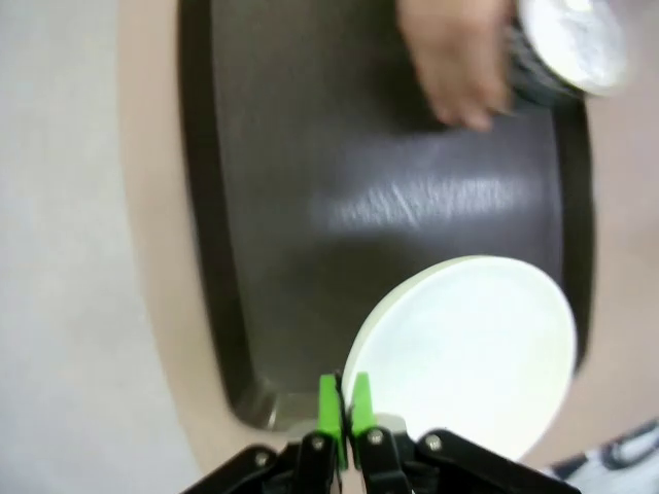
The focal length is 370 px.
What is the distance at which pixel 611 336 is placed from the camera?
0.291m

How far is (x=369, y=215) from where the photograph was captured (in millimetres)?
267

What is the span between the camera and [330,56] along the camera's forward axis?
0.244 metres

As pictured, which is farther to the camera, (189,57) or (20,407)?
(20,407)

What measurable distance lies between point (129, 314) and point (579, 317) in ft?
1.265

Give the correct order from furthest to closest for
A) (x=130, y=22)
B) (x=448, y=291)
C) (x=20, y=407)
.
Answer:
(x=20, y=407) → (x=130, y=22) → (x=448, y=291)

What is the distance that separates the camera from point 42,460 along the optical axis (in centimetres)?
32.2

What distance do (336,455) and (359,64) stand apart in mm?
248

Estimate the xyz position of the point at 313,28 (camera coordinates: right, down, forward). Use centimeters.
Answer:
(-0.6, -16.6, 23.8)

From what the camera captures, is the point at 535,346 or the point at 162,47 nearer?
the point at 535,346

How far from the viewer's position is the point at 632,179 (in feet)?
0.876

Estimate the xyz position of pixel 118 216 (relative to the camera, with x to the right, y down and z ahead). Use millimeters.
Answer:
(-165, -31, 273)

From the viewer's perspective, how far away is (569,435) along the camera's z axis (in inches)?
11.87

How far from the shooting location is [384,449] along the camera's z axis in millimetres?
89

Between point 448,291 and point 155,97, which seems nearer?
point 448,291

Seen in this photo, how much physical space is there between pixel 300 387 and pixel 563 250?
25.3 centimetres

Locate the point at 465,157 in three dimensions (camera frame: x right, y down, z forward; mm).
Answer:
(110, -74, 264)

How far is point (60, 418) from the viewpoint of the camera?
1.005 ft

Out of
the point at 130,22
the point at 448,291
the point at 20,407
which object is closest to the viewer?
the point at 448,291

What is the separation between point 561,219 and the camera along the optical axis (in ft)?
0.896

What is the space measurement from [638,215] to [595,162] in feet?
0.267

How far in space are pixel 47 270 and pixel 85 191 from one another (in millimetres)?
86

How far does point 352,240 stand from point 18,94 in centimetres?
34.0
